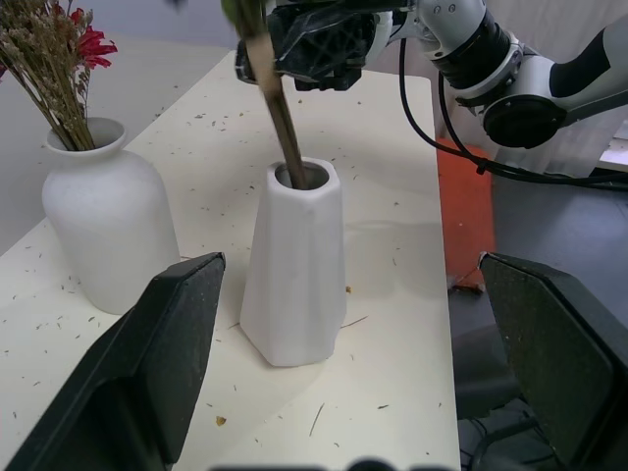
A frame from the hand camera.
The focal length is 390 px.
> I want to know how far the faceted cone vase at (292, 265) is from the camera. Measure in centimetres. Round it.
roughly 21 cm
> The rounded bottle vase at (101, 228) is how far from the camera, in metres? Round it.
roughly 0.24 m
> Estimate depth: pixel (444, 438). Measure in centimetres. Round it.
roughly 25 cm
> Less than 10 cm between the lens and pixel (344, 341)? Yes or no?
no
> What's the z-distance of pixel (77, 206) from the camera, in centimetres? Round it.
roughly 23 cm
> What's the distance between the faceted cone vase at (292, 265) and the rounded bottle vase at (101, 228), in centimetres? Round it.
roughly 12 cm
